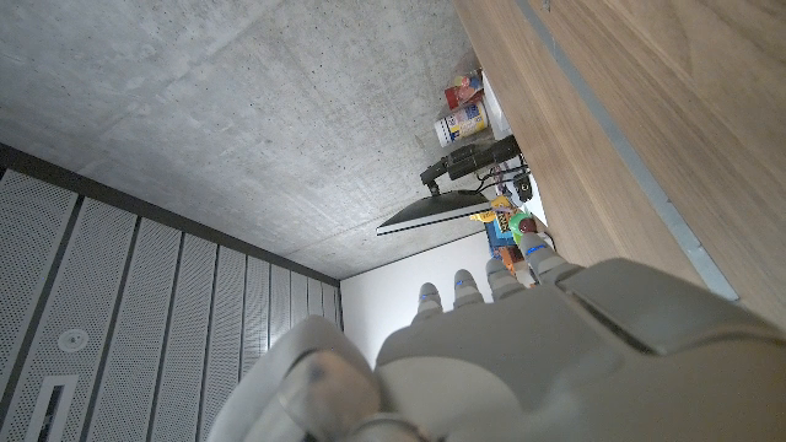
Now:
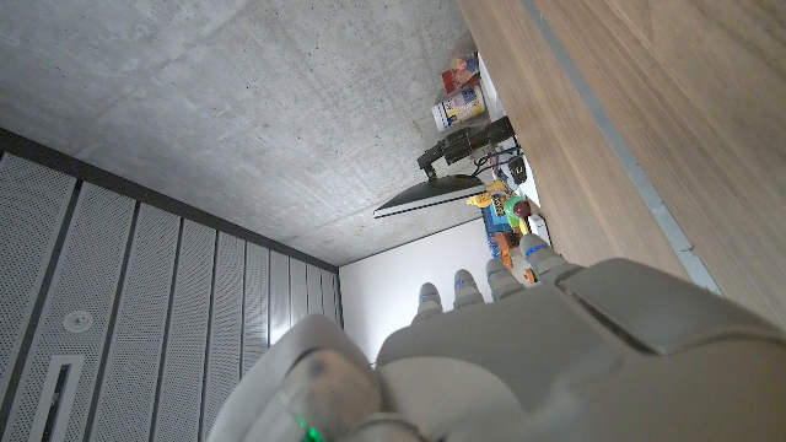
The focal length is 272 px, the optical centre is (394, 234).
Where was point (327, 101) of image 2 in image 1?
[330, 117]
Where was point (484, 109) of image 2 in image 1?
[487, 125]
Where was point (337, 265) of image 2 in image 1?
[338, 279]
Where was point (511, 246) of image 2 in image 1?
[515, 260]
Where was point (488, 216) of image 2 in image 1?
[491, 231]
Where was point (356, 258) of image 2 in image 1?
[358, 271]
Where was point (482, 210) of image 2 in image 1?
[485, 225]
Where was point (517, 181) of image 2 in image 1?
[523, 198]
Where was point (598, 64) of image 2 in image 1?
[622, 93]
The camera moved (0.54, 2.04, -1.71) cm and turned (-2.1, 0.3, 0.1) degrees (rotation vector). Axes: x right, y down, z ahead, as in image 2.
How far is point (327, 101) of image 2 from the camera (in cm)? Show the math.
Same point in image 1: (330, 117)
Lens distortion: small, but non-square pixels can throw off triangulation
Depth by eye: about 111.6 cm
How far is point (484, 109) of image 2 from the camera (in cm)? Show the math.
Same point in image 1: (487, 125)
Lens distortion: small, but non-square pixels can throw off triangulation
Depth by eye: about 115.9 cm
